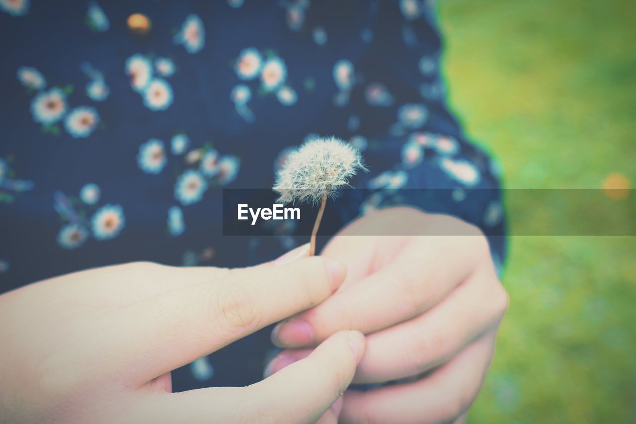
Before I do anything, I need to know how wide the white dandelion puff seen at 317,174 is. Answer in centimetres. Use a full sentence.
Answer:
A gripper closing on the white dandelion puff seen at 317,174 needs an opening of about 2.8 centimetres.
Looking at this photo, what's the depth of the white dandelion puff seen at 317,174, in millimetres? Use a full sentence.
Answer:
In this image, the depth of the white dandelion puff seen at 317,174 is roughly 139 millimetres.
